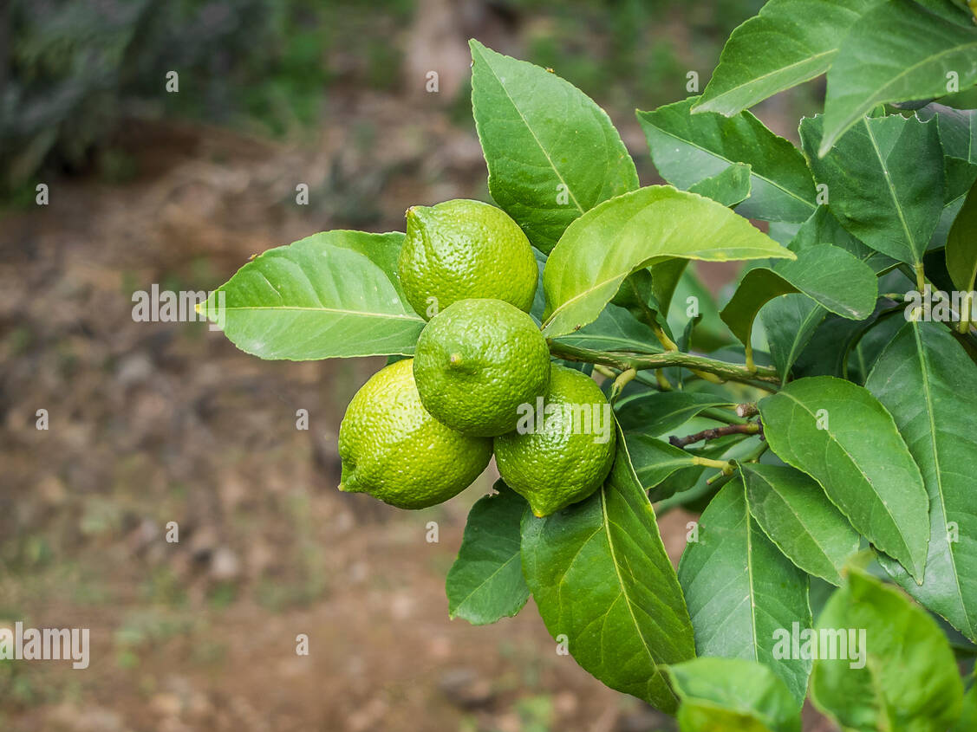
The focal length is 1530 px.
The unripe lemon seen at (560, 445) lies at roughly 614mm from the camera.
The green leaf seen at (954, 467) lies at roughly 642mm from the camera.
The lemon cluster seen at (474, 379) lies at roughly 581mm from the camera.
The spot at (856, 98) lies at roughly 536mm from the camera.
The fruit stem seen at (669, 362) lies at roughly 673mm from the camera.
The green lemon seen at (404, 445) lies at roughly 632mm from the camera.
